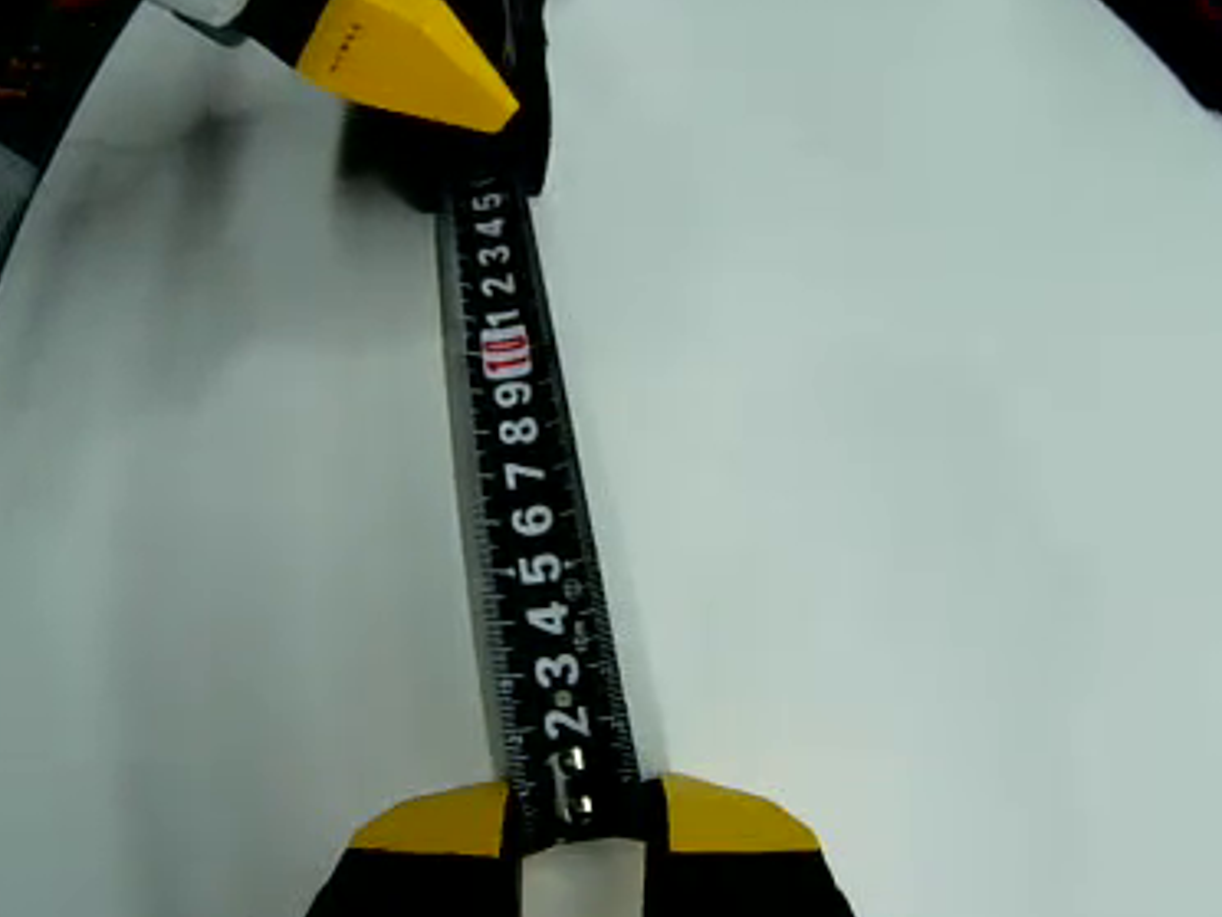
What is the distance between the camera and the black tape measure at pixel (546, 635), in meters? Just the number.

0.117

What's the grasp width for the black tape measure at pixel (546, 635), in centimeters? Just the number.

2.2

